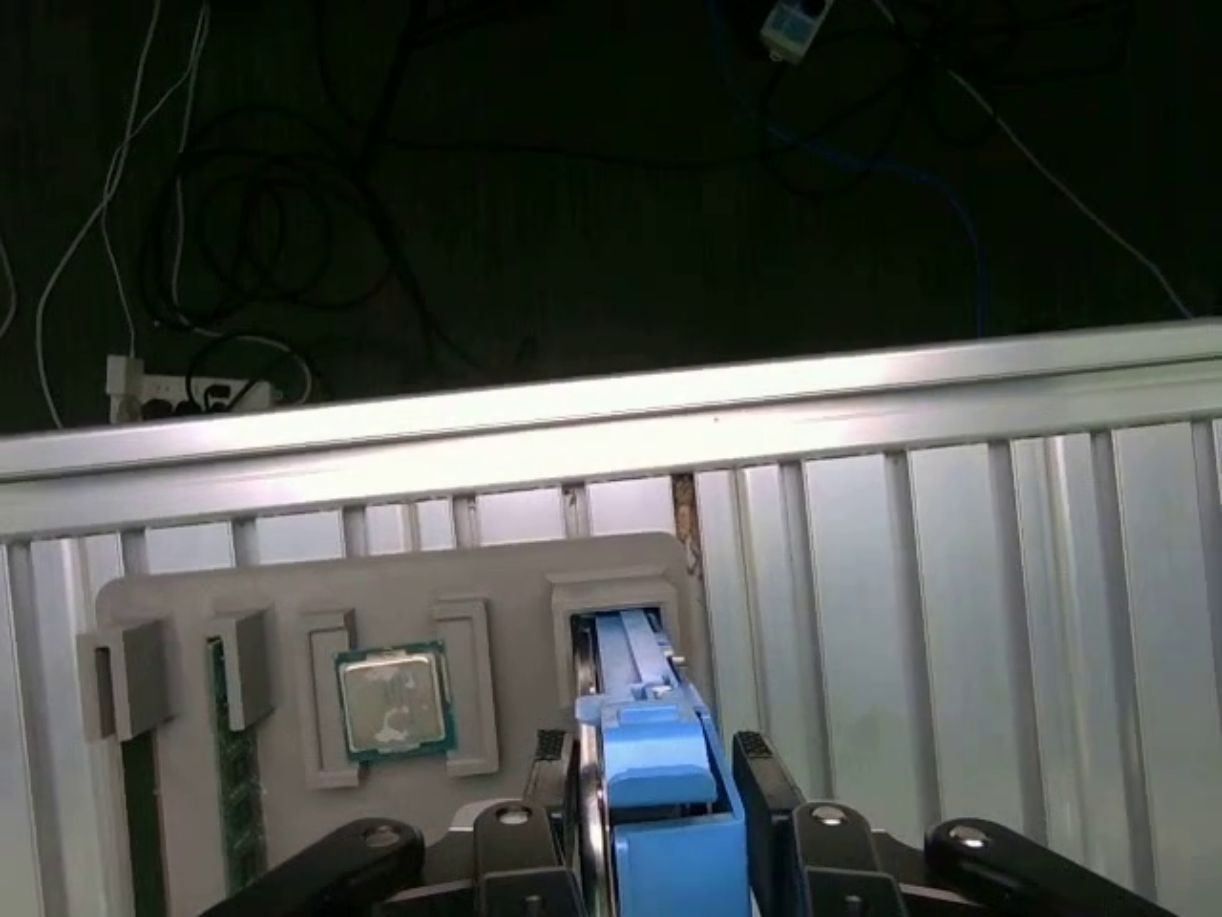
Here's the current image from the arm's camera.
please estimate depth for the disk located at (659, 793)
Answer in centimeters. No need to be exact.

12 centimeters

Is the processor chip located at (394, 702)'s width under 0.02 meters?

no

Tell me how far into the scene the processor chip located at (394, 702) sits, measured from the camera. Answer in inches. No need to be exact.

10 inches

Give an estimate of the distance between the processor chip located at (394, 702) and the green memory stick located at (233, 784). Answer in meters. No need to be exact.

0.06 meters

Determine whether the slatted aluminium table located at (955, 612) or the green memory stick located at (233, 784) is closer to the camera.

the green memory stick

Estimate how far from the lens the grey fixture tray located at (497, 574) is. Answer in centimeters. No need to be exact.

27 centimeters

